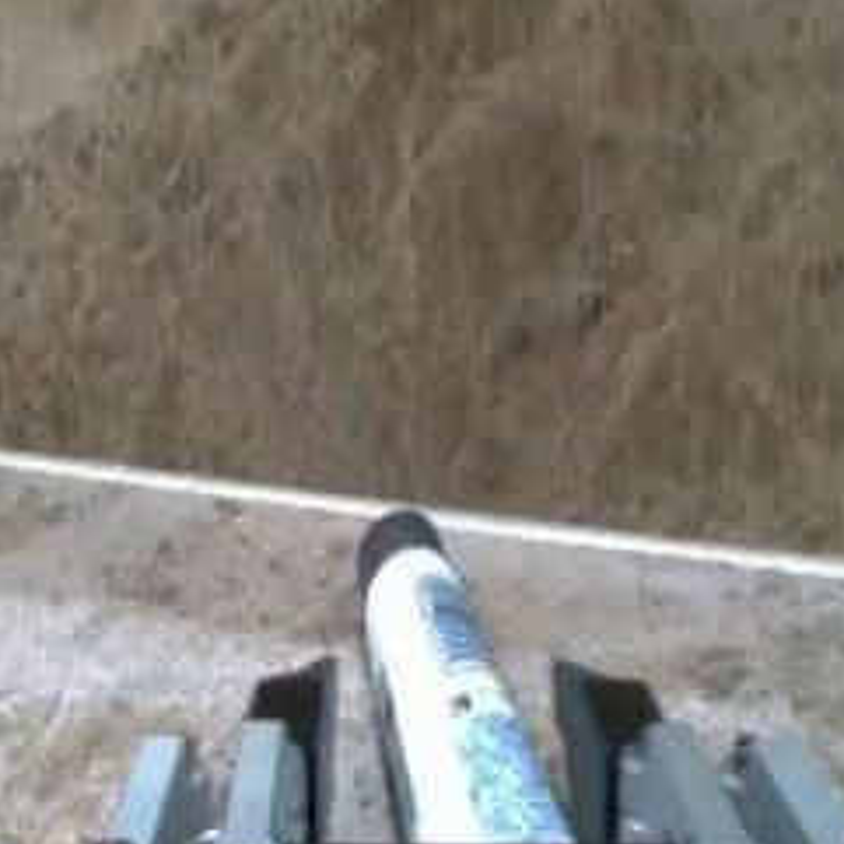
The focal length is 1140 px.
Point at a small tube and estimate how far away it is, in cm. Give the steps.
Location: (439, 695)
Opposite edges: (380, 720), (500, 670)
Span in pixels = √((500 - 380)² + (720 - 670)²) = 130 px
True span ≈ 2.3 cm
Depth = focal length × true span / span in pixels = 1140 × 2.3 / 130 = 20.2 cm
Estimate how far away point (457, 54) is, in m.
0.267
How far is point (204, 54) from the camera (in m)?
0.278
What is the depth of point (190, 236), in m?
0.290
